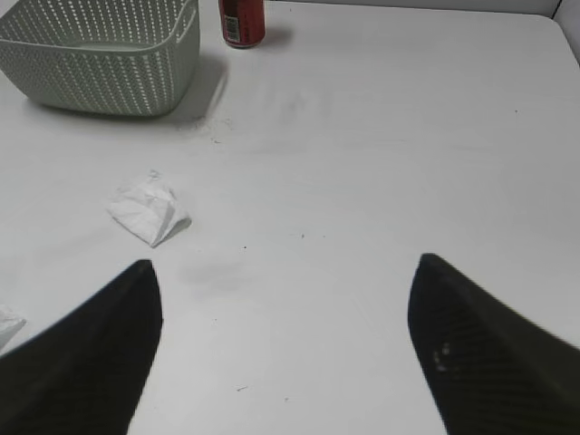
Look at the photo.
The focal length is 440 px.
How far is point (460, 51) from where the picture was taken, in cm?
56.0 cm
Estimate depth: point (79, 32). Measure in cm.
53.8 cm
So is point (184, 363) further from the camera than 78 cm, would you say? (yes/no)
no
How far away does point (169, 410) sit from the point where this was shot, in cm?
29.6 cm
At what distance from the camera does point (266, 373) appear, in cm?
31.0 cm
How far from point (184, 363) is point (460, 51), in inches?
19.0 in
